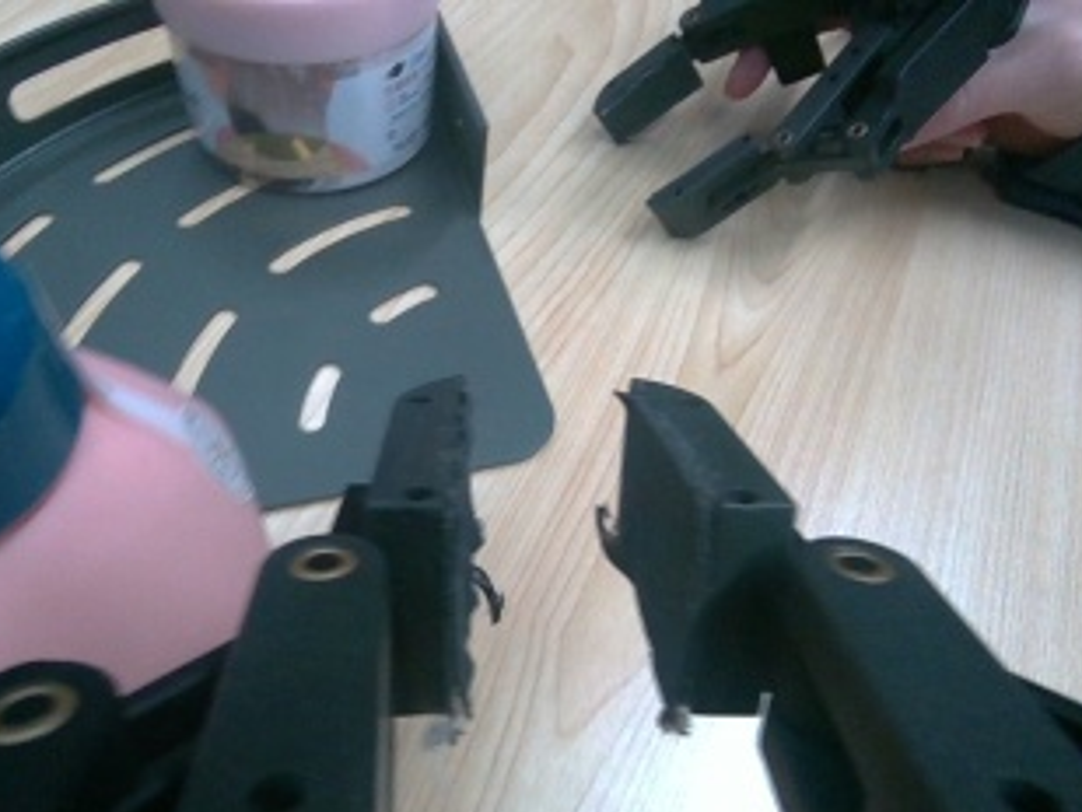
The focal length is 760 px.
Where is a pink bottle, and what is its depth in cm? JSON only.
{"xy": [302, 71], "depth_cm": 23.7}
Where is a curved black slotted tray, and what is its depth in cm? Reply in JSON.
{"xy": [19, 183], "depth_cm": 26.8}
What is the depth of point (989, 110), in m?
0.25
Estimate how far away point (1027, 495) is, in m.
0.23
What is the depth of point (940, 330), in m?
0.26
